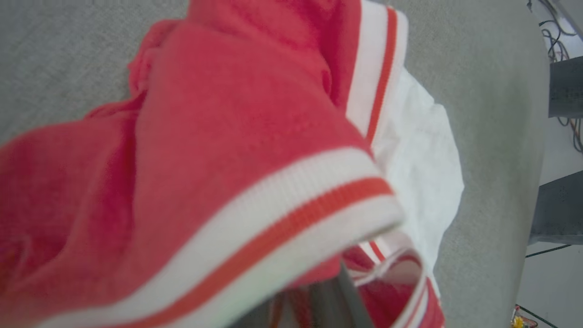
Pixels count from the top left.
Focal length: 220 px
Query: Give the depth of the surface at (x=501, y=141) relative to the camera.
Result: 18 centimeters
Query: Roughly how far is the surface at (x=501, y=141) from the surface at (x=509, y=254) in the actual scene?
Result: 9 centimeters
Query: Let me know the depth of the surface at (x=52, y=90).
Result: 9 centimeters
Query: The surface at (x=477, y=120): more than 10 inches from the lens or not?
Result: no
